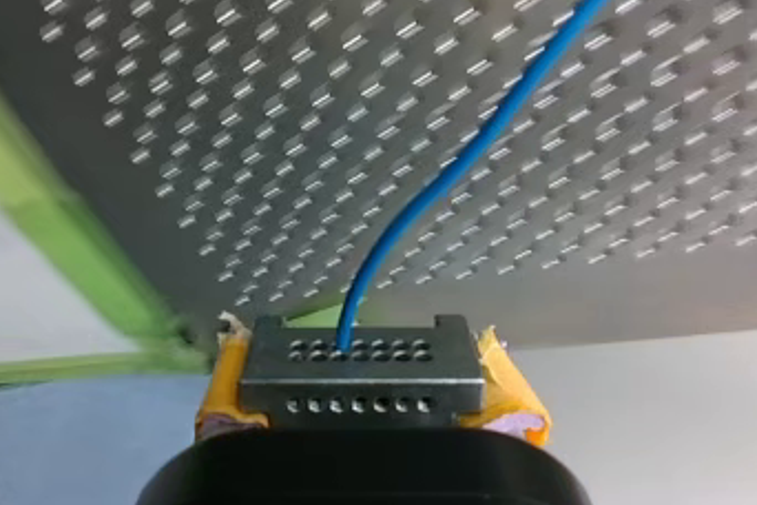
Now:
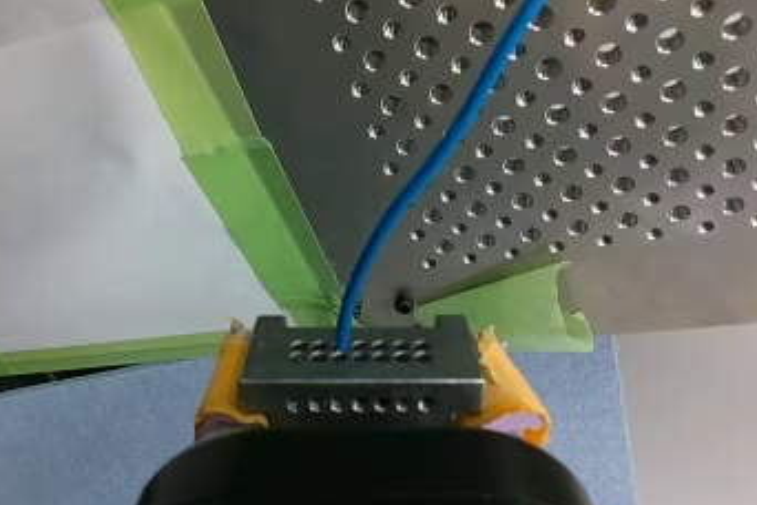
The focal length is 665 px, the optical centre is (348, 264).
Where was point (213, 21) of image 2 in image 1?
[0, 94]
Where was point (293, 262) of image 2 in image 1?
[125, 298]
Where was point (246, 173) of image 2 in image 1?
[63, 222]
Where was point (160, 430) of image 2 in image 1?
[33, 451]
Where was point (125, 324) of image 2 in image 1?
out of view
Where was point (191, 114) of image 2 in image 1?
out of view
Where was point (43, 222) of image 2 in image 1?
out of view
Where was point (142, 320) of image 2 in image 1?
[0, 350]
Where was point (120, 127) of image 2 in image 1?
out of view
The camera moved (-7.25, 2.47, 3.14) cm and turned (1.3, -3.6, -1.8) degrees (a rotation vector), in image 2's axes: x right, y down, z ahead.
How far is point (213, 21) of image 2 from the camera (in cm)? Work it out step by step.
In image 1: (0, 94)
Lens distortion: small
With the camera's turn undone = (0, 94) rotated by (-1.3, 3.6, 1.8) degrees = (58, 105)
Parallax in x = 58 - 213 = -155 px
Pixels from centre = 58 - 348 = -290 px
Depth = (focal length * move right - pixels from centre * move ahead) / parallax = (665 * (-7.25) - (-290) * 3.14) / (-155) = (-4821.25 - (-910.6)) / (-155) = -3910.65 / (-155) = 25.2 cm
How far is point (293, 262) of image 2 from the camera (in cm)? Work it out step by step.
In image 1: (125, 298)
Lens distortion: small
With the camera's turn undone = (125, 298) rotated by (-1.3, 3.6, 1.8) degrees = (169, 306)
Parallax in x = 169 - 293 = -124 px
Pixels from centre = 169 - 348 = -179 px
Depth = (focal length * move right - pixels from centre * move ahead) / parallax = (665 * (-7.25) - (-179) * 3.14) / (-124) = (-4821.25 - (-562.06)) / (-124) = -4259.19 / (-124) = 34.3 cm
